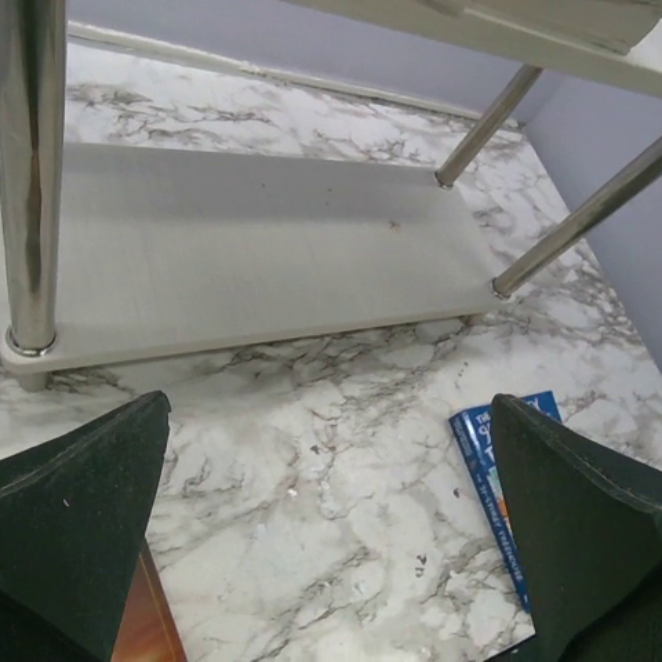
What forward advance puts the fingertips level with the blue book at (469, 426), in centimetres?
20.2 cm.
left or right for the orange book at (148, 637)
Left.
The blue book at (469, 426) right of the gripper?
Yes.
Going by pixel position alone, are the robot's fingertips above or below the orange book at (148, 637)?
Above.
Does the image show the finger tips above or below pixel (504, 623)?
Above.
